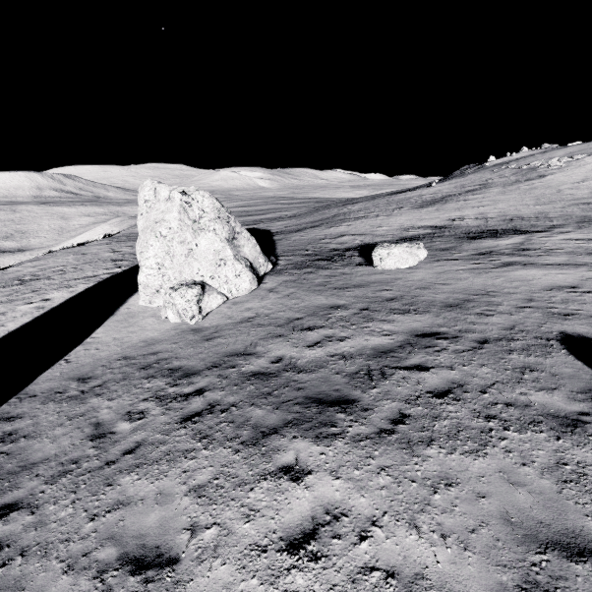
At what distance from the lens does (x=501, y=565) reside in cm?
393

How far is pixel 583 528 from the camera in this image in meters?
4.20

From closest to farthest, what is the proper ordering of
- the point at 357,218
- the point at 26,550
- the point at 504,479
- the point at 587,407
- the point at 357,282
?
the point at 504,479 → the point at 26,550 → the point at 587,407 → the point at 357,282 → the point at 357,218

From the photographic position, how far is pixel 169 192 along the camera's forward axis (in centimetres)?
1563

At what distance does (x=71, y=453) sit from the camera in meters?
7.63

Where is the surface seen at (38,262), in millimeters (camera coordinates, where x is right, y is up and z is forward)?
(-29518, 3960, 36560)

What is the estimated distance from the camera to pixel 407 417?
636cm

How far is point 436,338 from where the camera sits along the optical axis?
9.15 meters

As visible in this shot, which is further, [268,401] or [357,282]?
[357,282]

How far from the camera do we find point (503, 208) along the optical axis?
2780cm

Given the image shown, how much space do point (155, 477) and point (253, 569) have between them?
2.84m

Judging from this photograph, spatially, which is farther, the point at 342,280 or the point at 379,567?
the point at 342,280

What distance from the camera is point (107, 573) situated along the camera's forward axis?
15.8 feet

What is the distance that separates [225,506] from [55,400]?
798 centimetres

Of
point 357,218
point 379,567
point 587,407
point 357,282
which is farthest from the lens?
point 357,218

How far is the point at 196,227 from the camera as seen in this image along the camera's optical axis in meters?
14.7

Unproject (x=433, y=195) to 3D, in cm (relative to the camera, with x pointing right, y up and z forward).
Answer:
(1846, 1360, 4168)

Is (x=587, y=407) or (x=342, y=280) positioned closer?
(x=587, y=407)

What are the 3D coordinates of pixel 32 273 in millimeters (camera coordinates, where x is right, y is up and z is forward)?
(-25981, 2241, 31494)

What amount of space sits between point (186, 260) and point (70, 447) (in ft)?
27.1

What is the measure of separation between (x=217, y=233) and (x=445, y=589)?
1412 centimetres

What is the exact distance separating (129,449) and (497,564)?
706 cm

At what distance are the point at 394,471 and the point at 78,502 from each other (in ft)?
19.7
